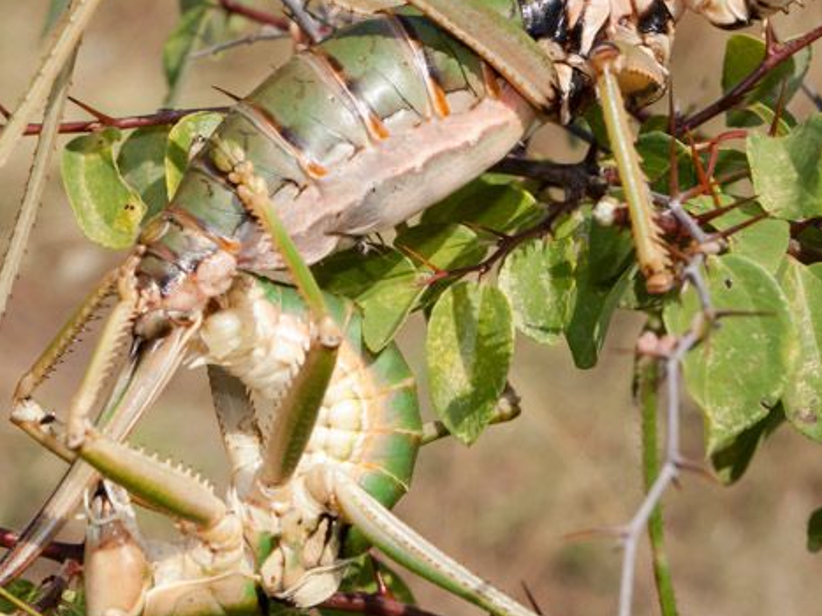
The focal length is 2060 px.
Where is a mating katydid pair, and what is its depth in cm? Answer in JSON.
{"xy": [372, 176], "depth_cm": 20.1}
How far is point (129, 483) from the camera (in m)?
0.180
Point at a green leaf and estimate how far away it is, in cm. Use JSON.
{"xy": [736, 347], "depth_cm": 17.1}
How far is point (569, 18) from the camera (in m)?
0.220
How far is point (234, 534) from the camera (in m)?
0.182
